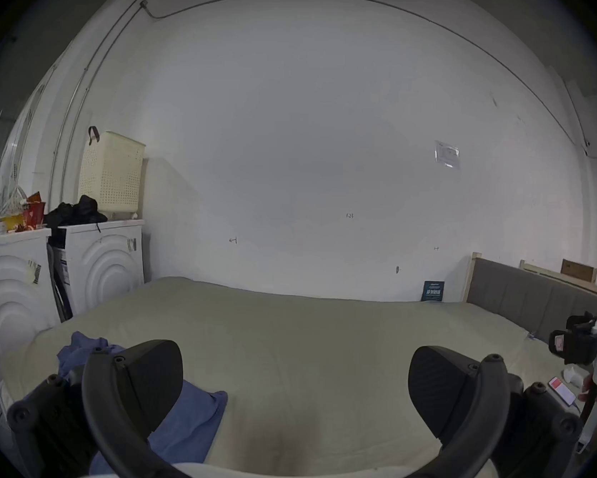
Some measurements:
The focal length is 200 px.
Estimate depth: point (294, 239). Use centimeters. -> around 112.8 cm
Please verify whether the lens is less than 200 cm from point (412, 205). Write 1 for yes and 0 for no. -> 1
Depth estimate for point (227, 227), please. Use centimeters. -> around 113.0 cm
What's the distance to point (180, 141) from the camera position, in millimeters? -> around 1086 mm
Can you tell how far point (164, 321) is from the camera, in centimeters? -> around 60.6 cm
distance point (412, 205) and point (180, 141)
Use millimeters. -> around 1513 mm
